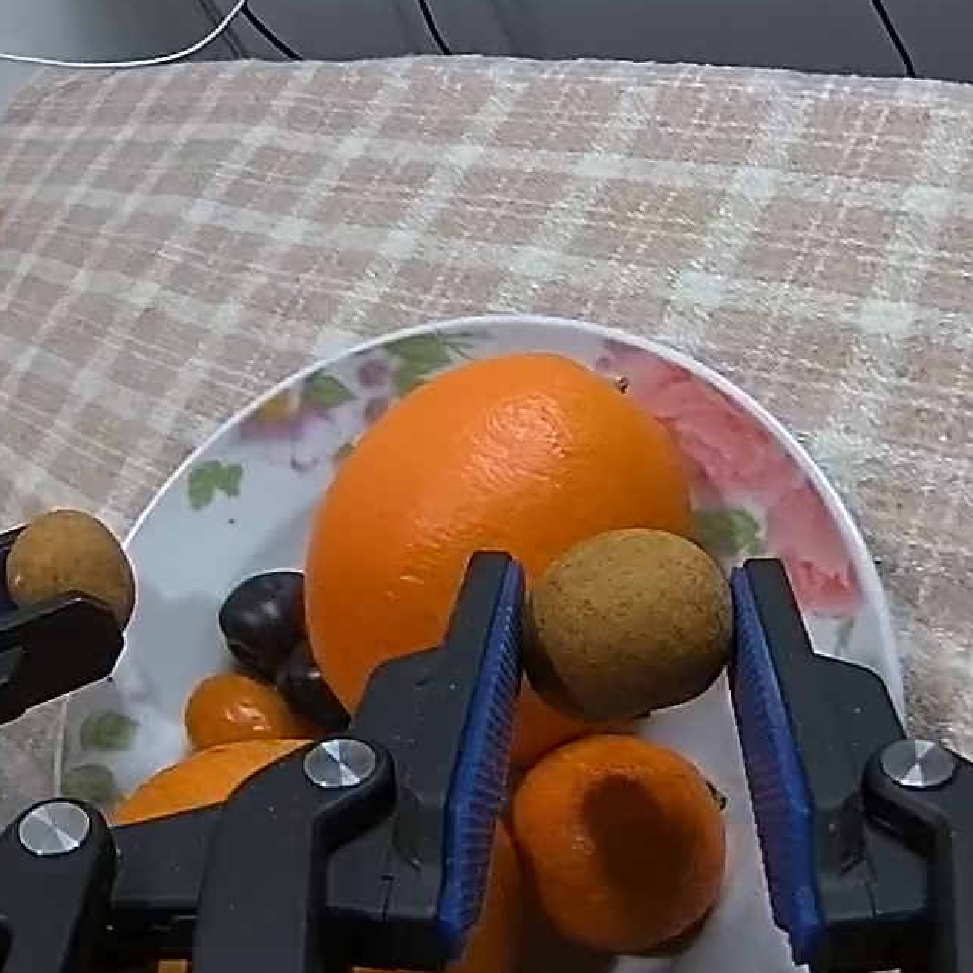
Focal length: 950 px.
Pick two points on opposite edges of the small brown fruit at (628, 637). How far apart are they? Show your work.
Real span ≈ 2.4 cm
Edge pixels: (628, 529), (628, 719)
Apparent span = 719 - 529 = 190 px
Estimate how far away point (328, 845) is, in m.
0.07
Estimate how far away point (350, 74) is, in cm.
34.2
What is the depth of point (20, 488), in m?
0.27
